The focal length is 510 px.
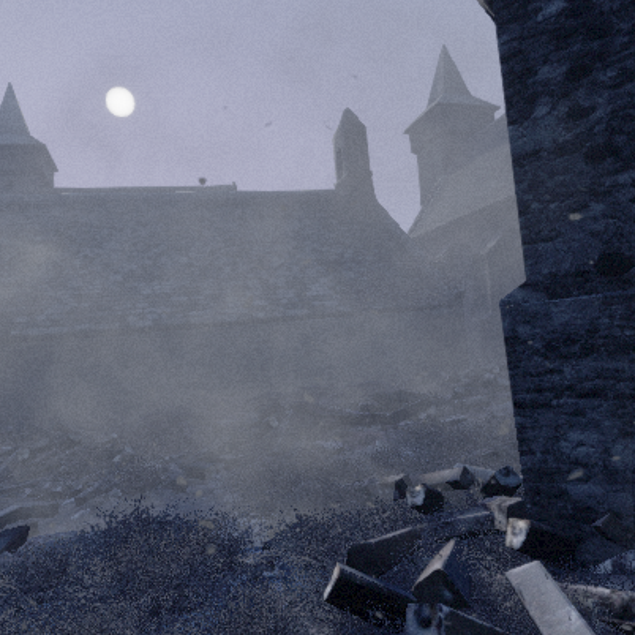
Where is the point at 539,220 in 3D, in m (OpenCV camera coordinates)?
(1.65, -0.73, 3.81)

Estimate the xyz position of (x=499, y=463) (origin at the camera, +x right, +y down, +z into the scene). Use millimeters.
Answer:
(2327, 1866, 6545)

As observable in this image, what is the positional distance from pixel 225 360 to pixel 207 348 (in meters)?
0.70

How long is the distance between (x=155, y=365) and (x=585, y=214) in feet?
46.9

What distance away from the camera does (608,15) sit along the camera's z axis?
353 centimetres

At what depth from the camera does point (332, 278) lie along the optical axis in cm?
1904

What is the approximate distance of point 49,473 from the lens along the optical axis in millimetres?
8071

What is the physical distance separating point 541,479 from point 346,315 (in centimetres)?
1387

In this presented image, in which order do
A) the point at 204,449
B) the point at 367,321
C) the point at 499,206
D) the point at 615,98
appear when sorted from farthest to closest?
1. the point at 499,206
2. the point at 367,321
3. the point at 204,449
4. the point at 615,98

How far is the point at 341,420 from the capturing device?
1043 centimetres

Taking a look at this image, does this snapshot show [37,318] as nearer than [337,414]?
No

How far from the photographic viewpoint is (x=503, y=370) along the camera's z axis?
653 inches

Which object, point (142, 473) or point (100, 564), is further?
point (142, 473)

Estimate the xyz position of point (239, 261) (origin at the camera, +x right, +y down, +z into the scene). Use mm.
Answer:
(-2987, -2140, 19102)

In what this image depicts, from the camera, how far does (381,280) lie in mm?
19091

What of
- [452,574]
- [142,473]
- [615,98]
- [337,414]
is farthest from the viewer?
[337,414]

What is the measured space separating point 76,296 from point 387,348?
10718mm

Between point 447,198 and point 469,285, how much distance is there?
6.14 m

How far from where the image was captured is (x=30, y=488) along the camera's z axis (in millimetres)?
7768

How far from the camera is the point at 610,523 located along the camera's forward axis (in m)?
3.56

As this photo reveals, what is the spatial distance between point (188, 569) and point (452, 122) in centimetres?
3174

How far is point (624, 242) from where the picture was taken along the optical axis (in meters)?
3.52

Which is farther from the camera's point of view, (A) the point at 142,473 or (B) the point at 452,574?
(A) the point at 142,473
